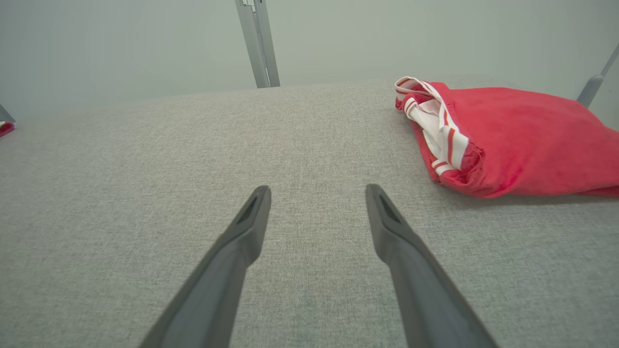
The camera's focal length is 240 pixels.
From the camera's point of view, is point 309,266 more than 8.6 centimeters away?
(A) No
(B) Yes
B
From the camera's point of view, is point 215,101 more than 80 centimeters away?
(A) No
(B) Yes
A
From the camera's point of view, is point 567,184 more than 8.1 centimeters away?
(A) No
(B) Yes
B
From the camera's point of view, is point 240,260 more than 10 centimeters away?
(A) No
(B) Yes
A
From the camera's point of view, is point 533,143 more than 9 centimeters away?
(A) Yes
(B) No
A
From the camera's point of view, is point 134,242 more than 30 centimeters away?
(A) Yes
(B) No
B
